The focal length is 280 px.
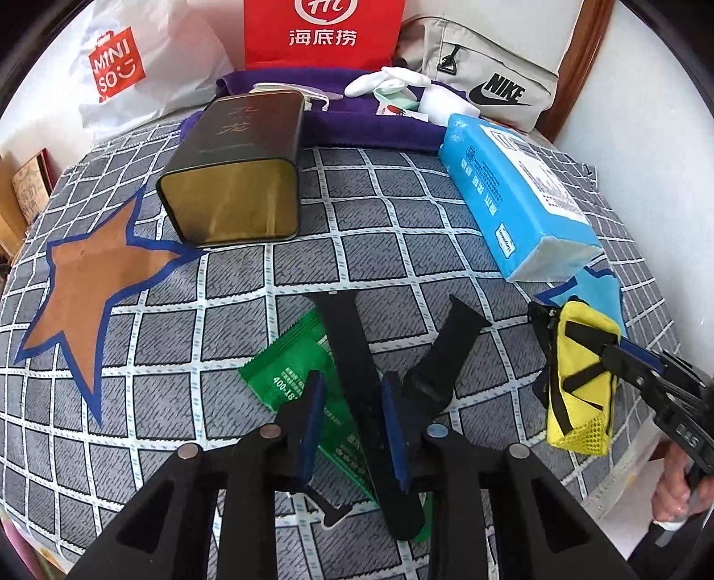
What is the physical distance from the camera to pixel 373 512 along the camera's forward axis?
10.2 centimetres

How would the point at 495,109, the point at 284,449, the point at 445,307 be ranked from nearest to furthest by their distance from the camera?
the point at 284,449 < the point at 445,307 < the point at 495,109

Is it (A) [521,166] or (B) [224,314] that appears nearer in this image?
(B) [224,314]

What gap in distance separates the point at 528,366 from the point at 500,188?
12.3cm

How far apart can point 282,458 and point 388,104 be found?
13.99 inches

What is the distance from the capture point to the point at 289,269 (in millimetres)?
154

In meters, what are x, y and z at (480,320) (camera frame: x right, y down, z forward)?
(0.079, 0.006, 0.156)

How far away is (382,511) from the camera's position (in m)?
0.097

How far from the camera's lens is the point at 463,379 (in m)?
0.138

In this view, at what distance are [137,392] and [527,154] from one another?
33.1 centimetres

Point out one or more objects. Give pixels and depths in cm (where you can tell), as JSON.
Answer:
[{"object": "black strap", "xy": [346, 353], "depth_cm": 13.0}, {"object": "green sachet", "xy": [286, 379], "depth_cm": 12.0}, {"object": "checked bed", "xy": [402, 214], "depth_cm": 18.9}, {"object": "dark tin", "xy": [241, 170], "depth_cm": 11.5}, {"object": "brown star", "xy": [89, 277]}]

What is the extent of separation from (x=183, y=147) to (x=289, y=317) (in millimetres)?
119

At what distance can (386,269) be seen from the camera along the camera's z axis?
166mm

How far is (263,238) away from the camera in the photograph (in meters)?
0.163

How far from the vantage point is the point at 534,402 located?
0.448ft

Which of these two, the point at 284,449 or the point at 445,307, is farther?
the point at 445,307

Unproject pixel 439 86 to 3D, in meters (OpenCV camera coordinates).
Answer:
(0.114, -0.295, 0.258)

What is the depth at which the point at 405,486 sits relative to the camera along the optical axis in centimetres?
6.4
